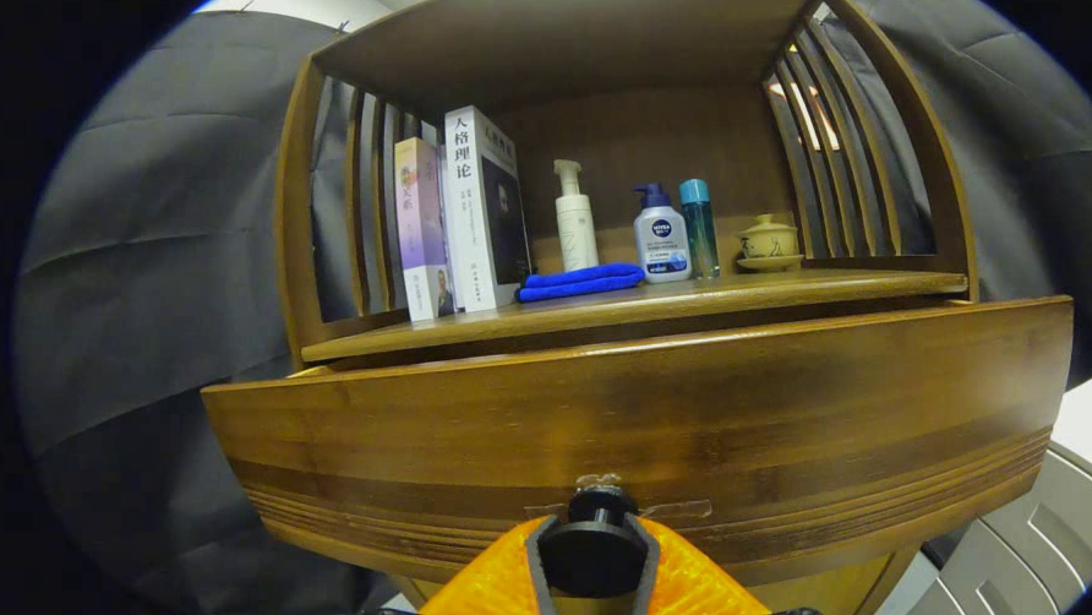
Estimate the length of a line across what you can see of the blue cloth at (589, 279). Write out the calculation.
Physical size ≈ 13.2 cm
Edges: (518, 291), (642, 272)
Size in pixels = √((642 − 518)² + (291 − 272)²) = 125 px
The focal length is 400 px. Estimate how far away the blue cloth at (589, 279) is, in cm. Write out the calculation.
Distance = focal length × physical size ÷ size in pixels = 400 × 13.2 ÷ 125 = 42.2 cm
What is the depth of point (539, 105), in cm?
50.5
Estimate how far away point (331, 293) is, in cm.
73.3
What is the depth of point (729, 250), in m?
0.528
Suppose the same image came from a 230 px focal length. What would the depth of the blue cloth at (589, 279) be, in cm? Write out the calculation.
Distance = focal length × physical size ÷ size in pixels = 230 × 13.2 ÷ 125 = 24.3 cm
